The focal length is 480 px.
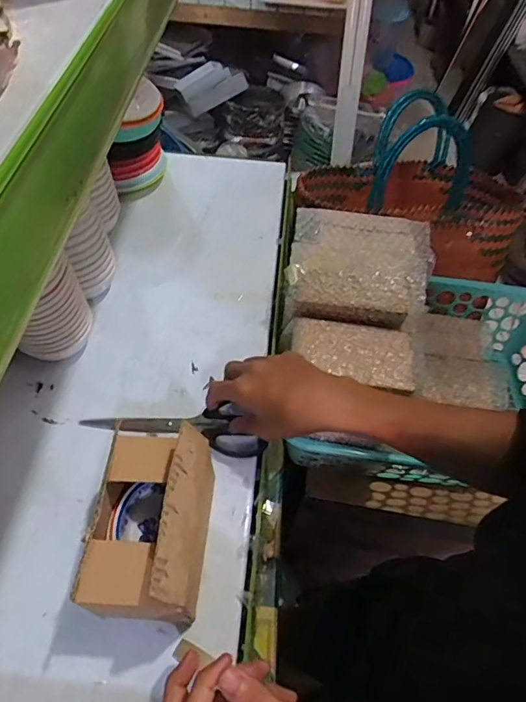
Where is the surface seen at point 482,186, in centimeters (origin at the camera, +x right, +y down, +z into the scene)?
(41.2, -30.9, 89.4)

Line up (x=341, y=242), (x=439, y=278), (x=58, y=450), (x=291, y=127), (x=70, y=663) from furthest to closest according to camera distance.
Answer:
(x=291, y=127)
(x=439, y=278)
(x=341, y=242)
(x=58, y=450)
(x=70, y=663)

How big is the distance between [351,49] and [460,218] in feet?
1.05

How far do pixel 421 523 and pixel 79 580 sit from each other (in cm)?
51.8

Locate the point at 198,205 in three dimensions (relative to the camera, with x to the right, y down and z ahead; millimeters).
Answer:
(-99, -222, 726)

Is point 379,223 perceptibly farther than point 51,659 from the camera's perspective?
Yes

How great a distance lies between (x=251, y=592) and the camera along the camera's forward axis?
16.33 inches

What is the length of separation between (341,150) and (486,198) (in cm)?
31.6

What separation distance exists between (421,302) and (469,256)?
333mm

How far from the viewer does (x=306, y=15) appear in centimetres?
180.1

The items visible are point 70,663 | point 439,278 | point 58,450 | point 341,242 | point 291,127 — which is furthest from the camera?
point 291,127

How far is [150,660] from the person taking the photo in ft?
1.28

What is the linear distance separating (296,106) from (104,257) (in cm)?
178.1

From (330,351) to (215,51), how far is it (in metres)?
2.15

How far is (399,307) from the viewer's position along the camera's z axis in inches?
21.22

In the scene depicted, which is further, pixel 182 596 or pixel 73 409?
pixel 73 409

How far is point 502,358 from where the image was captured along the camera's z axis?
0.84m

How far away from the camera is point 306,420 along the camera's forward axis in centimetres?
41.4

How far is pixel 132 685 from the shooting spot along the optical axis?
38.1cm

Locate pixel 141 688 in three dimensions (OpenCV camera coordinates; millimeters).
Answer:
(-97, 270, 381)

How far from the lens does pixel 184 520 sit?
356 mm

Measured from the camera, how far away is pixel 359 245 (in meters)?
0.60

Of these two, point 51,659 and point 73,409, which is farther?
point 73,409
